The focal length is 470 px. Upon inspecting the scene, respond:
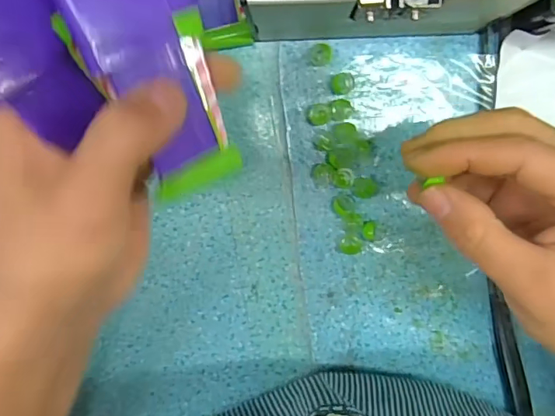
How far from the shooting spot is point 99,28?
0.518ft

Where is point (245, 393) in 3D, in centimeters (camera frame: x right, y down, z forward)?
(-1.9, 11.3, 29.9)

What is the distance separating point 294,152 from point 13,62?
0.15m

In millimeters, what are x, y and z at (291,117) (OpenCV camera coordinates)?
(9, -53, 270)

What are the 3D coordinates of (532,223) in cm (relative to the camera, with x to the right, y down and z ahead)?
(11.5, 0.7, 20.6)

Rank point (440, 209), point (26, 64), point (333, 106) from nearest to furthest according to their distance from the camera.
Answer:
point (26, 64), point (440, 209), point (333, 106)

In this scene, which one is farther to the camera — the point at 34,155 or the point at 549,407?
the point at 549,407

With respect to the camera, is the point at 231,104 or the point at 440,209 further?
the point at 231,104

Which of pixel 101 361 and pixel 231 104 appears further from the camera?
pixel 101 361

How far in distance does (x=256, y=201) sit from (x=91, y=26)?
0.14 m

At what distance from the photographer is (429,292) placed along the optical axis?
0.934 feet

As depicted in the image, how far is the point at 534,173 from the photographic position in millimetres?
169

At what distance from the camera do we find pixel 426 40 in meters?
0.26

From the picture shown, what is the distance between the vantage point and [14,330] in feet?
0.60

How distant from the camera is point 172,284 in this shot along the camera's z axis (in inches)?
11.44

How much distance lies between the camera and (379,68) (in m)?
0.26

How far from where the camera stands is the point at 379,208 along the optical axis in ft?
0.91

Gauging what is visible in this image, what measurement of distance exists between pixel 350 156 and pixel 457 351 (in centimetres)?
13.8

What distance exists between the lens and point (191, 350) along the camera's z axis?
0.971 feet

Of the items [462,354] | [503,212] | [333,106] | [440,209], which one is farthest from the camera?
[462,354]

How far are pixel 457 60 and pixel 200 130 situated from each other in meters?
0.16

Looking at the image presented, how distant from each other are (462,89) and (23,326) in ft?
0.80

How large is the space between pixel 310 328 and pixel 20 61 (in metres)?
0.21
